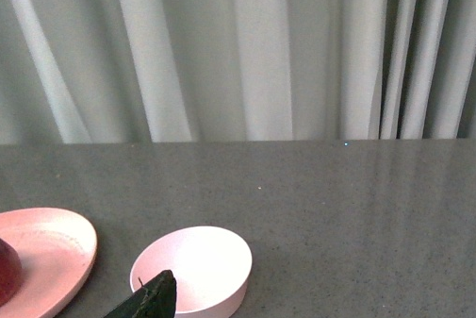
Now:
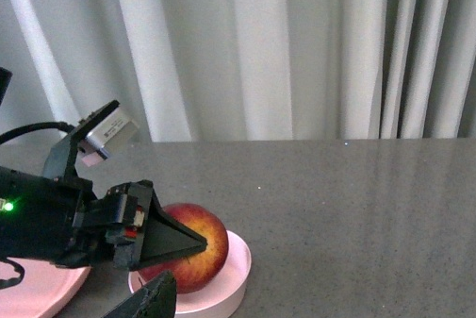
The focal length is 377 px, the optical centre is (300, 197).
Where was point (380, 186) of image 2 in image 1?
[380, 186]
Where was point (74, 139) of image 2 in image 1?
moved
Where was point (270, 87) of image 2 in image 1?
[270, 87]
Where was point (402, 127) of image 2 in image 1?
[401, 128]
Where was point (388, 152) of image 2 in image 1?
[388, 152]
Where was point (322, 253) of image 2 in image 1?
[323, 253]
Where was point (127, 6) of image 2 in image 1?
[128, 6]
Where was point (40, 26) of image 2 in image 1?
[40, 27]
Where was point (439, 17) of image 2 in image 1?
[439, 18]
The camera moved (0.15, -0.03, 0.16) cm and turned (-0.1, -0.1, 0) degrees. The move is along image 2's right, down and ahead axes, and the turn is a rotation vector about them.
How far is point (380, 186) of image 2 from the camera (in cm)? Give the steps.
Same point in image 1: (380, 186)
Lens distortion: small
Corrected for the turn = (380, 186) rotated by (0.1, 0.1, 0) degrees = (381, 185)
Parallax in x = 381 - 380 = 1 px, too small to triangulate
Depth ~ 59.1 cm
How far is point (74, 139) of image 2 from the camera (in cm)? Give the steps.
Same point in image 1: it moved, so can't triangulate
Depth ~ 27.9 cm
